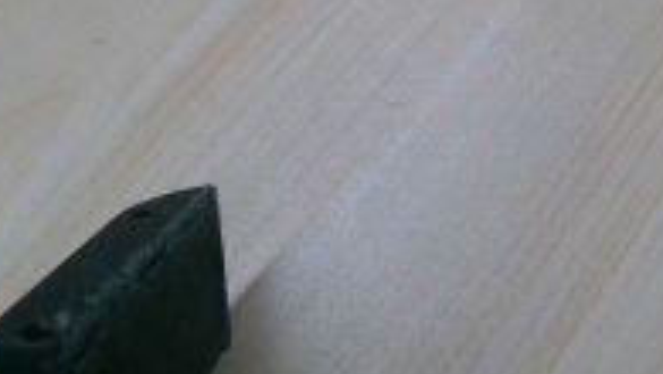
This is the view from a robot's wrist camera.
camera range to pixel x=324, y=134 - 12.0 centimeters
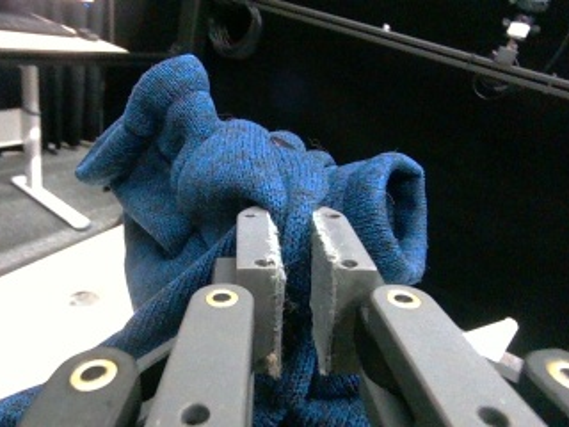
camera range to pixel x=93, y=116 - 217.7 centimeters
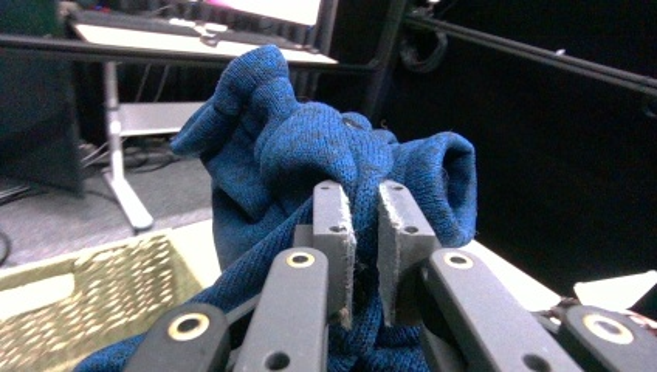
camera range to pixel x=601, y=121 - 114.9 centimeters
